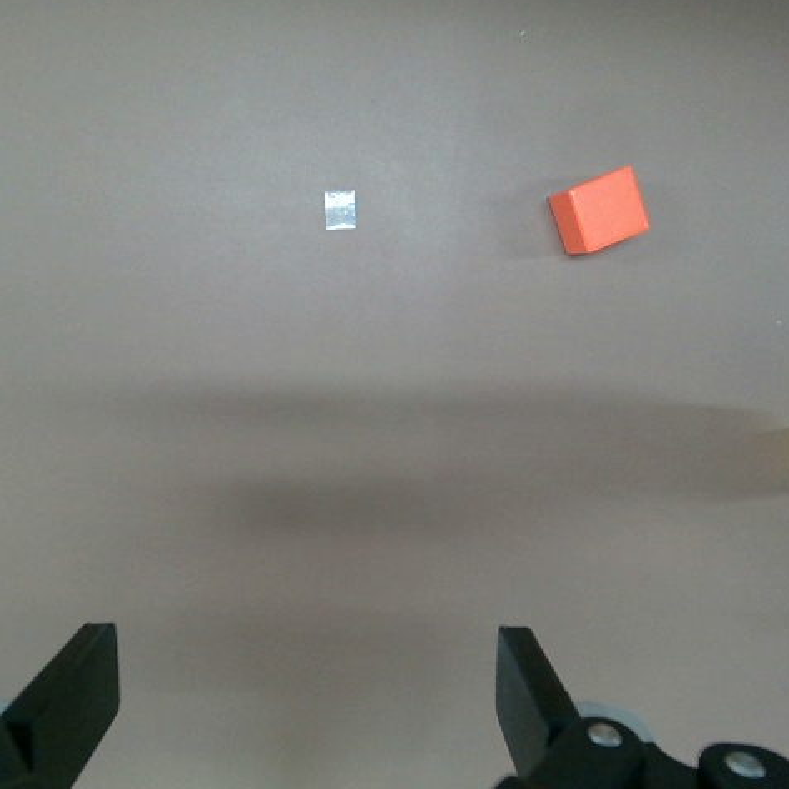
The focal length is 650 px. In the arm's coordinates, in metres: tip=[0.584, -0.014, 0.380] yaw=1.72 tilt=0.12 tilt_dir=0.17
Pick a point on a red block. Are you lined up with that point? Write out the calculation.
Red block: pixel (598, 213)
Going straight down, the gripper lands at: (336, 375)
Gap right in the picture ≈ 0.198 m
Gap up in the picture ≈ 0.125 m
Picture right, in the arm's axes = (cos(yaw), sin(yaw)) = (cos(1.72), sin(1.72)) = (-0.149, 0.989)
Picture up, in the arm's axes = (-sin(yaw), cos(yaw)) = (-0.989, -0.149)
Move = gap right · picture right + gap up · picture up = 0.198 · (-0.149, 0.989) + 0.125 · (-0.989, -0.149) = (-0.153, 0.177) m
New position = tip + move = (0.584, -0.014) + (-0.153, 0.177) = (0.431, 0.163) m
Length of the move = √((-0.153)² + 0.177²) = 0.234 m
Lined up (within 0.02 m)? 0.234 ≥ 0.02, so no
